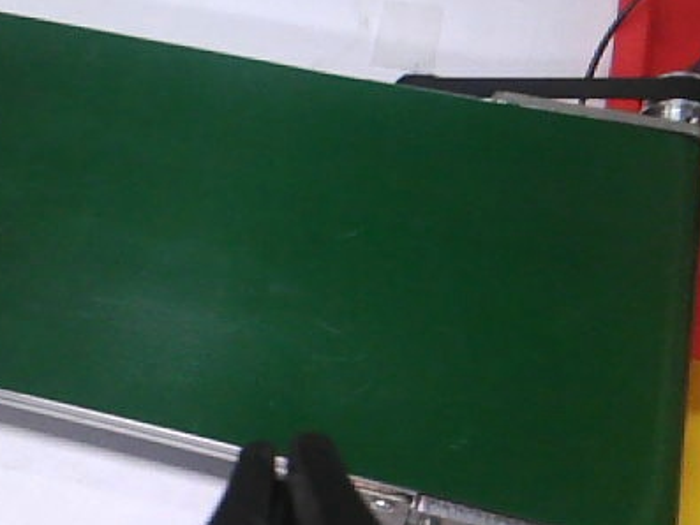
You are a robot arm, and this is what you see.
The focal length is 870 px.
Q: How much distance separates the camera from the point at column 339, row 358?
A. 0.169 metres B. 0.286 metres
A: B
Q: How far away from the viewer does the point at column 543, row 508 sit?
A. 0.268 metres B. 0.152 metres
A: A
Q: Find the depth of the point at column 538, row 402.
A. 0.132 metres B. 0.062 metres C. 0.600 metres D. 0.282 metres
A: D
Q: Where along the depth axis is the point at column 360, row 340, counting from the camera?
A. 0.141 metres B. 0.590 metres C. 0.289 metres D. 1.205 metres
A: C
